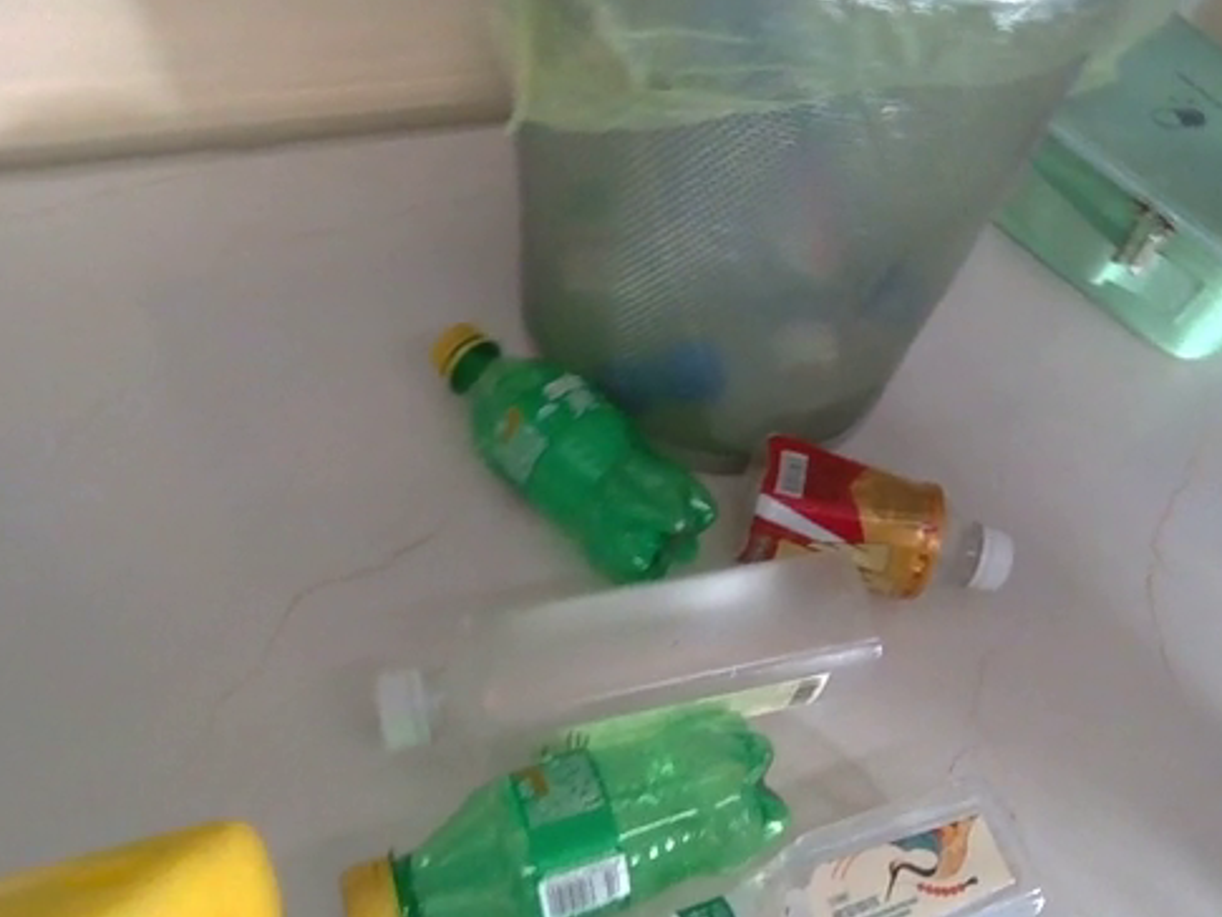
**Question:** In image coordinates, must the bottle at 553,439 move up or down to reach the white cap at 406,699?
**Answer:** down

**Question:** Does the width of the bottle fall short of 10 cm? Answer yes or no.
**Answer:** Yes.

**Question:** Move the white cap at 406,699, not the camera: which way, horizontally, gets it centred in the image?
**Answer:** right

